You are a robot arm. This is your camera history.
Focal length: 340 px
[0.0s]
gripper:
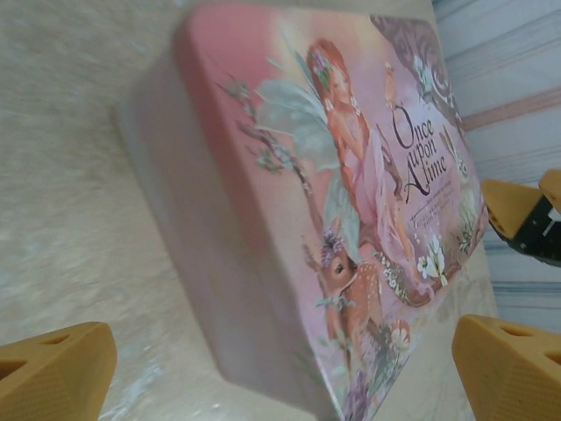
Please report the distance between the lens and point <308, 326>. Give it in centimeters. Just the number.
12.8
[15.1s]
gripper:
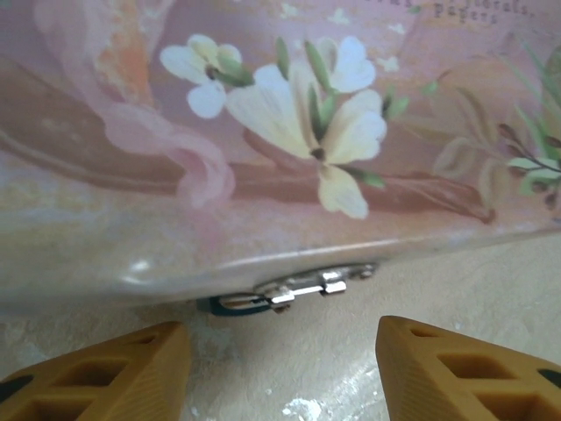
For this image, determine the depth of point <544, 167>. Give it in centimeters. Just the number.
7.0
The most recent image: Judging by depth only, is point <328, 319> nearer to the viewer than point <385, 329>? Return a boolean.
False
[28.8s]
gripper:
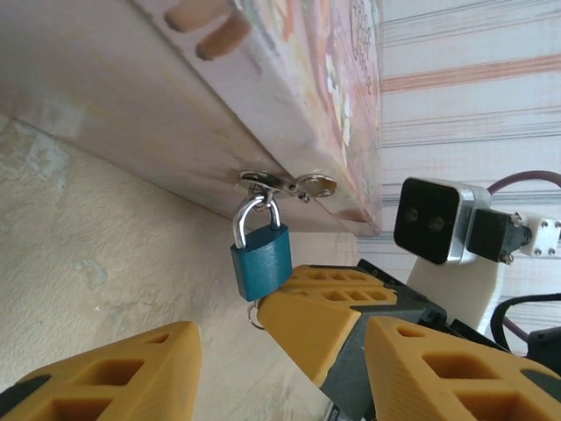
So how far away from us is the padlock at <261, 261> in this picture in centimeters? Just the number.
13.0
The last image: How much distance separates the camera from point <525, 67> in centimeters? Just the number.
58.0
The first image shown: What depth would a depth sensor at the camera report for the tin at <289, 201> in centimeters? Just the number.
13.0
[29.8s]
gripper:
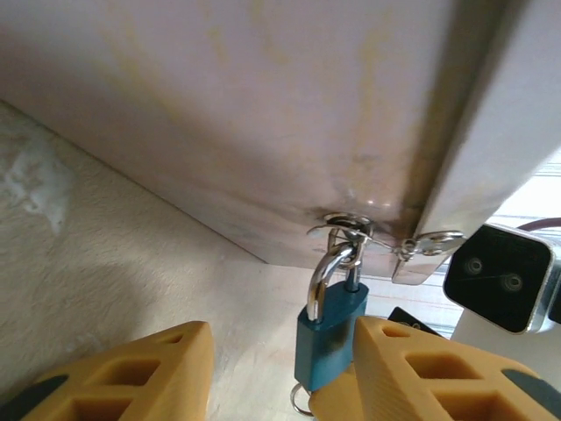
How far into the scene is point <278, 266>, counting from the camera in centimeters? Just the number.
22.9
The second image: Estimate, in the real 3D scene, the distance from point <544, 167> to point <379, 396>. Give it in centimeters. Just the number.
11.0
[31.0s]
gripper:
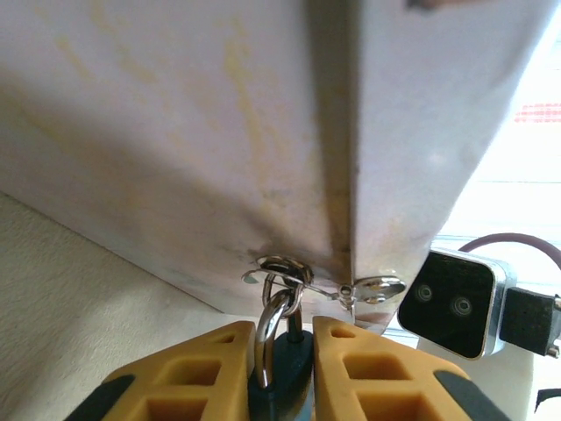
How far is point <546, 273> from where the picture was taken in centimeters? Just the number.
58.9
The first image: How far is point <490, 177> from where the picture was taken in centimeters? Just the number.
58.4
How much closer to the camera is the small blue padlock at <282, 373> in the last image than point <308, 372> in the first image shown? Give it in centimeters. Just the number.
5.3
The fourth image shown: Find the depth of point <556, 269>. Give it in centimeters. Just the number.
13.6
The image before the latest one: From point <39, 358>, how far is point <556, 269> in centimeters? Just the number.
17.4
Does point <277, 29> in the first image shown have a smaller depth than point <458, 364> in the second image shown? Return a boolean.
False
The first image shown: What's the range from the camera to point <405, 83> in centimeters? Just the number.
21.8
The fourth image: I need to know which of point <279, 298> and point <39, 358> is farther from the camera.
point <279, 298>
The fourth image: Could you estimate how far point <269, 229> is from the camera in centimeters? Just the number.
11.2
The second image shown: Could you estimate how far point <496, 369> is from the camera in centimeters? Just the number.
6.5
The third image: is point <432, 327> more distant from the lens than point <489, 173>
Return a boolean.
False
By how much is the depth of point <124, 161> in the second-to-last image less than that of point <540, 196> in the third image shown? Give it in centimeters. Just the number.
51.4
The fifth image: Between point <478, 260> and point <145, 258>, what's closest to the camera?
point <145, 258>
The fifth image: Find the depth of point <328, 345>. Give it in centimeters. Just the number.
7.3
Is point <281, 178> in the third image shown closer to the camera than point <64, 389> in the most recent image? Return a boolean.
False
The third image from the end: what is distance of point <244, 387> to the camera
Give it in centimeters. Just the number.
22.7
